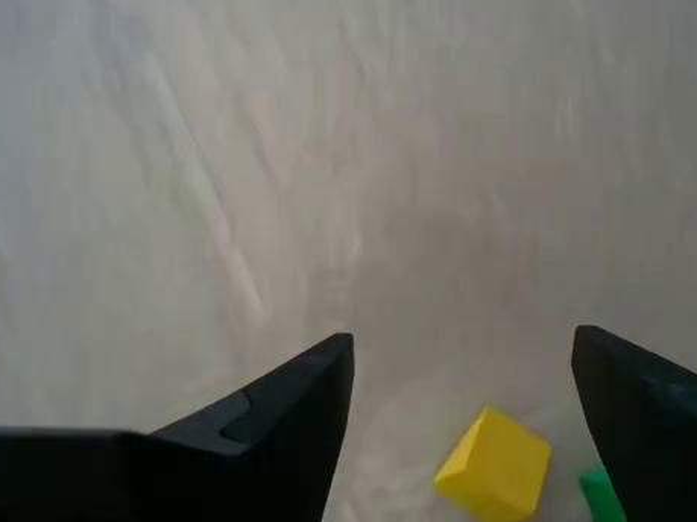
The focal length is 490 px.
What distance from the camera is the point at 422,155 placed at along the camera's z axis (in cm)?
18.7

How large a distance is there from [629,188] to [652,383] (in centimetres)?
13.0

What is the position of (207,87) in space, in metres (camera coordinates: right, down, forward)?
(-0.054, -0.067, 0.198)

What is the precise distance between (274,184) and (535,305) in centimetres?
11.1

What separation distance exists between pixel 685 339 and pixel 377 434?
0.411 feet

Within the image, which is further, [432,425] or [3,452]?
[432,425]

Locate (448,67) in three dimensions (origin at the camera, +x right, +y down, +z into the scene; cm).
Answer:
(3.8, -7.4, 18.5)

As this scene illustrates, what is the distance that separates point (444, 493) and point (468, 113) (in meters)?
0.146

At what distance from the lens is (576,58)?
178mm

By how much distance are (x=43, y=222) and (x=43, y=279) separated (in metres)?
0.023

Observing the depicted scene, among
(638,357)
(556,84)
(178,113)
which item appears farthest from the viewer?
(178,113)

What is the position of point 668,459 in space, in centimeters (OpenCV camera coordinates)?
(4.7, 2.9, 6.6)

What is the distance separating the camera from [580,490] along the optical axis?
0.182 m

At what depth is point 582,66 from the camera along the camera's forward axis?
0.582ft

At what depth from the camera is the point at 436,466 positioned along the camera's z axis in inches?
7.47

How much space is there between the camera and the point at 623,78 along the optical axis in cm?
17.6

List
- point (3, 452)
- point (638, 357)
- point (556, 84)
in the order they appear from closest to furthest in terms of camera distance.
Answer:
1. point (3, 452)
2. point (638, 357)
3. point (556, 84)

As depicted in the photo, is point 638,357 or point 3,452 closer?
point 3,452

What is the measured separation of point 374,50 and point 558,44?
0.070m

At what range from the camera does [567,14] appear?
0.583 ft

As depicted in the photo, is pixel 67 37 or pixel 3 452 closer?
pixel 3 452

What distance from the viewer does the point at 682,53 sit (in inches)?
6.78

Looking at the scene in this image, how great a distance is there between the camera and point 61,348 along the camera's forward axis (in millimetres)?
210
